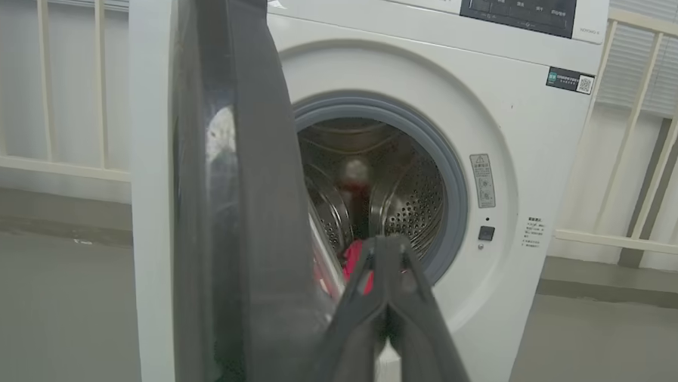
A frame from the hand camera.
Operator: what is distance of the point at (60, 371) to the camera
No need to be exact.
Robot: 0.8 metres.
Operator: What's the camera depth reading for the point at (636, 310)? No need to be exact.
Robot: 1.2 metres.
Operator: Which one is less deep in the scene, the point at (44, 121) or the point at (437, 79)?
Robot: The point at (437, 79).
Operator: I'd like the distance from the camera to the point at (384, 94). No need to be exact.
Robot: 0.5 metres.
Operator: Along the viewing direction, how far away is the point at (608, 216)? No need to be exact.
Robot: 1.4 metres.
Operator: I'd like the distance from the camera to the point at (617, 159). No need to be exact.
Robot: 1.4 metres.
